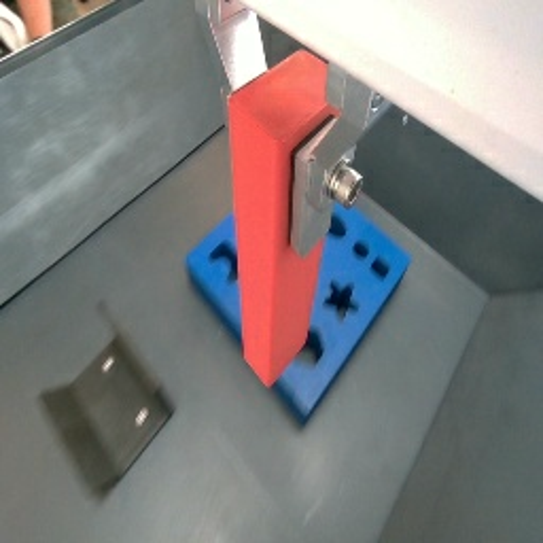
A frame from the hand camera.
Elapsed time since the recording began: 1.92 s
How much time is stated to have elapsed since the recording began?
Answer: 1.92 s
Of the bar at pixel (281, 223) and the surface at (351, 338), which one is farther from the camera?
Answer: The surface at (351, 338) is deeper.
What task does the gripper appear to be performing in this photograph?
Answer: Holding a red block
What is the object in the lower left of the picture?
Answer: A dark, bent bracket with two holes
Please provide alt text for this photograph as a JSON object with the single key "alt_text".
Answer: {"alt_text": "A gripper holds a long red block above a blue board with shaped cutouts inside a grey bin."}
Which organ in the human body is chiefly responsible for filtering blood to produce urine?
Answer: The kidney
